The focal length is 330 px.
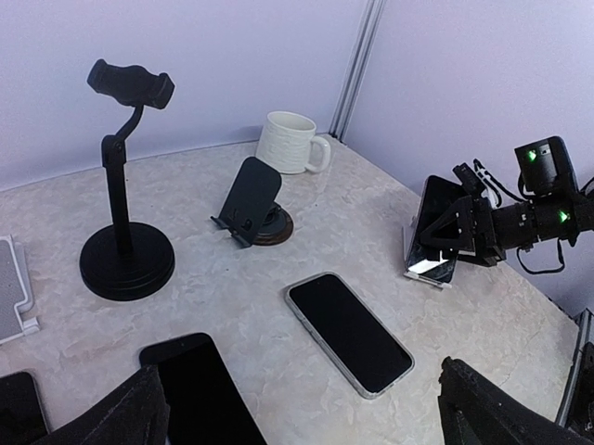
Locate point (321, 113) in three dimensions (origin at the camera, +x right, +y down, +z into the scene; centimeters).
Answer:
(5.8, -26.9, 77.5)

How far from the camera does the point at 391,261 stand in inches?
17.60

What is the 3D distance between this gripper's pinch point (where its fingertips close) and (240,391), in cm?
19.5

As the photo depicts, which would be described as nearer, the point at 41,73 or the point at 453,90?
the point at 41,73

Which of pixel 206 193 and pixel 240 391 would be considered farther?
pixel 206 193

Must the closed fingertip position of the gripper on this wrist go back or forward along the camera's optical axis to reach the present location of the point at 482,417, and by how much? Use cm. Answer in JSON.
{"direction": "back", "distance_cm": 2.9}

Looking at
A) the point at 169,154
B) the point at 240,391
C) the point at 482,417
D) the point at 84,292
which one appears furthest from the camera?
the point at 169,154

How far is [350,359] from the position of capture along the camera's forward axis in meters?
0.298

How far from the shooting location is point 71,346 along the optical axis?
239mm

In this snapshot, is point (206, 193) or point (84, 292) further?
point (206, 193)

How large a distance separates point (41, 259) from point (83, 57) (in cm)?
29.7

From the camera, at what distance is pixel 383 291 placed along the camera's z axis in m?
0.397

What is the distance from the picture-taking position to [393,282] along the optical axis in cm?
41.3

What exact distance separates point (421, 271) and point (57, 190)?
1.757 ft

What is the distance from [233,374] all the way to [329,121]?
2.259 feet

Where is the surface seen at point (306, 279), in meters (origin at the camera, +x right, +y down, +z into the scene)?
(0.010, 0.065, 0.375)

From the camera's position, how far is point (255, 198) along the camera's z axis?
15.58 inches

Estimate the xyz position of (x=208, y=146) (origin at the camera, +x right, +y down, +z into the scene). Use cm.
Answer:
(-17.9, -15.3, 63.0)

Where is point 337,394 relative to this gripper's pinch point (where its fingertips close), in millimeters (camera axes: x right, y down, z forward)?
(35, 107, 179)

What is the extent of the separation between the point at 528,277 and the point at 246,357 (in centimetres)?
58.7

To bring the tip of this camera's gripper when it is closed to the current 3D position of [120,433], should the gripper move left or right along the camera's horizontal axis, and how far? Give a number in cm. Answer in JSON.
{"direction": "left", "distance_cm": 4.8}

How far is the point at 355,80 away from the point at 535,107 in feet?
1.424

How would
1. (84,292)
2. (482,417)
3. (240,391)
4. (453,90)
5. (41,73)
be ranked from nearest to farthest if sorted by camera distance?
(482,417) < (240,391) < (84,292) < (41,73) < (453,90)

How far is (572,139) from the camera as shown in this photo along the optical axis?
1.410 feet

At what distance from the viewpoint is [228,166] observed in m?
0.553

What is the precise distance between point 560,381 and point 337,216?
42.7 centimetres

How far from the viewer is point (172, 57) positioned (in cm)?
46.7
